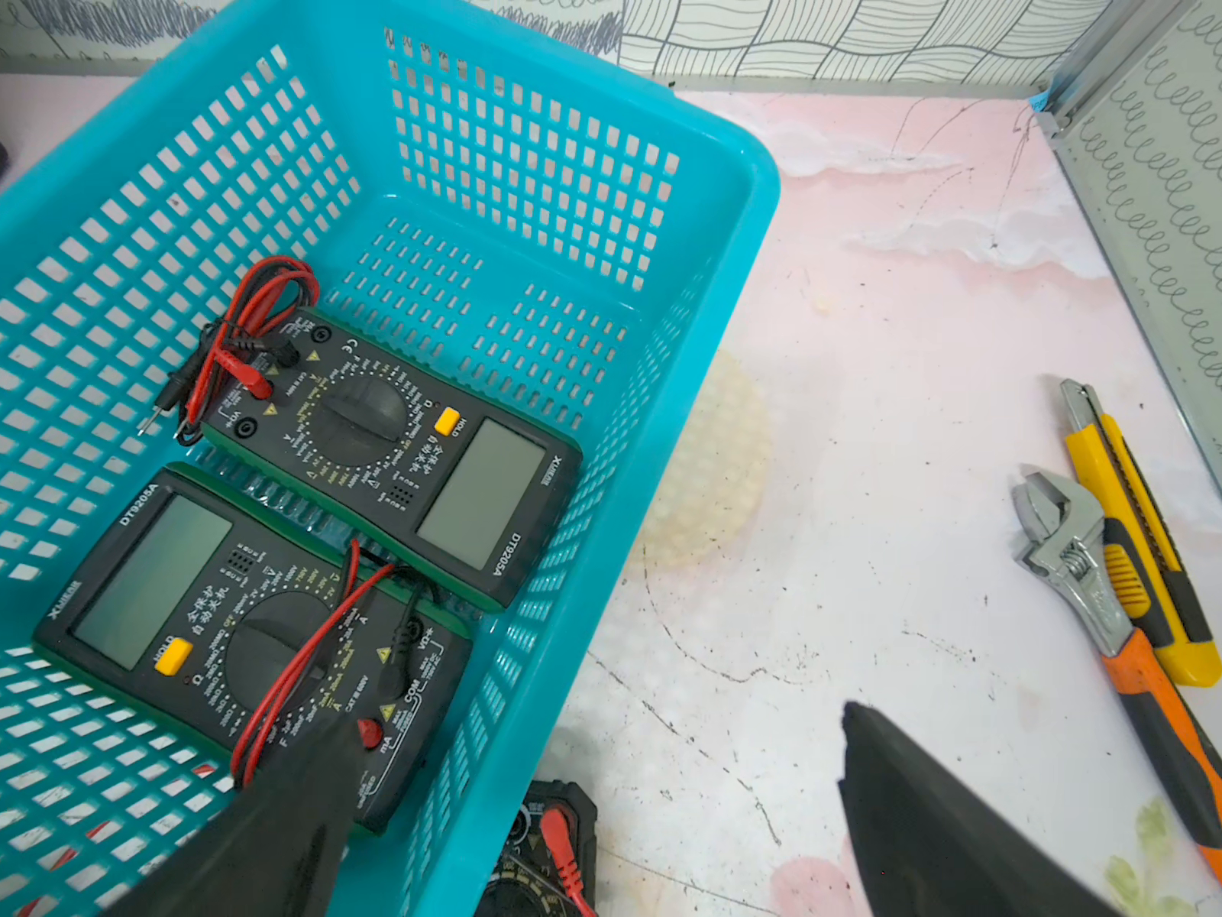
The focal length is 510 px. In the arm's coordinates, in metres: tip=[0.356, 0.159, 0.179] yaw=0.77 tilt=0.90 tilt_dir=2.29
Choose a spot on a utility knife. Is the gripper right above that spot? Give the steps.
Utility knife: at (1136, 539)
Spot straight below the gripper: (571, 718)
Gap right in the picture ≈ 0.296 m
Gap up in the picture ≈ 0.083 m
Picture right, in the arm's axes = (cos(yaw), sin(yaw)) = (cos(0.77), sin(0.77)) = (0.718, 0.696)
Picture up, in the arm's axes = (-sin(yaw), cos(yaw)) = (-0.696, 0.718)
Move = gap right × picture right + gap up × picture up = 0.296 × (0.718, 0.696) + 0.083 × (-0.696, 0.718) = (0.155, 0.266) m
New position = tip + move = (0.356, 0.159) + (0.155, 0.266) = (0.511, 0.425) m
Length of the move = √(0.155² + 0.266²) = 0.308 m
Lined up (within 0.02 m)? 0.308 ≥ 0.02, so no
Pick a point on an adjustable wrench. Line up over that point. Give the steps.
Adjustable wrench: at (1081, 571)
Spot straight below the gripper: (571, 718)
Gap right in the picture ≈ 0.268 m
Gap up in the picture ≈ 0.068 m
Picture right, in the arm's axes = (cos(yaw), sin(yaw)) = (cos(0.77), sin(0.77)) = (0.718, 0.696)
Picture up, in the arm's axes = (-sin(yaw), cos(yaw)) = (-0.696, 0.718)
Move = gap right × picture right + gap up × picture up = 0.268 × (0.718, 0.696) + 0.068 × (-0.696, 0.718) = (0.145, 0.235) m
New position = tip + move = (0.356, 0.159) + (0.145, 0.235) = (0.501, 0.394) m
Length of the move = √(0.145² + 0.235²) = 0.276 m
Lined up to begin with (within 0.02 m)? 0.276 ≥ 0.02, so no
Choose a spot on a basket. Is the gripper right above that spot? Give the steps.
Basket: at (762, 207)
Spot straight below the gripper: (571, 718)
Gap right in the picture ≈ 0.072 m
Gap up in the picture ≈ 0.185 m
Picture right, in the arm's axes = (cos(yaw), sin(yaw)) = (cos(0.77), sin(0.77)) = (0.718, 0.696)
Picture up, in the arm's axes = (-sin(yaw), cos(yaw)) = (-0.696, 0.718)
Move = gap right × picture right + gap up × picture up = 0.072 × (0.718, 0.696) + 0.185 × (-0.696, 0.718) = (-0.077, 0.183) m
New position = tip + move = (0.356, 0.159) + (-0.077, 0.183) = (0.279, 0.342) m
Length of the move = √((-0.077)² + 0.183²) = 0.199 m
Lined up (within 0.02 m)? 0.199 ≥ 0.02, so no
